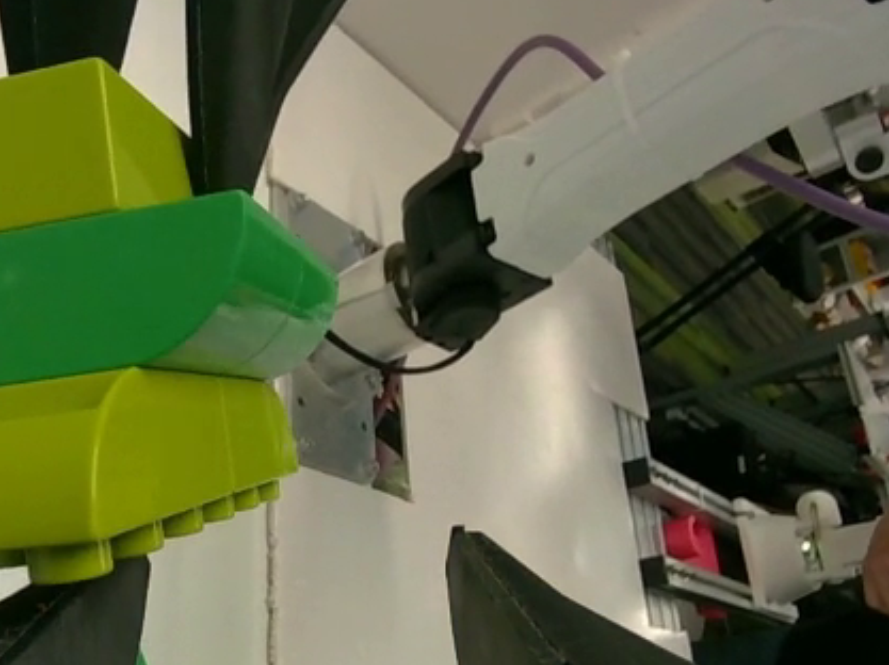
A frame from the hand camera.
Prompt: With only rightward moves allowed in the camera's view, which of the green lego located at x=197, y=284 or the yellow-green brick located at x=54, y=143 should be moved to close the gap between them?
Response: the yellow-green brick

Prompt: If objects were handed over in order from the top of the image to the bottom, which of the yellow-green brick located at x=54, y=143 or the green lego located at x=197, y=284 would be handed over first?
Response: the yellow-green brick

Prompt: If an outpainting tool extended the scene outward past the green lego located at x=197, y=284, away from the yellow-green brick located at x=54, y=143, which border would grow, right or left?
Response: right

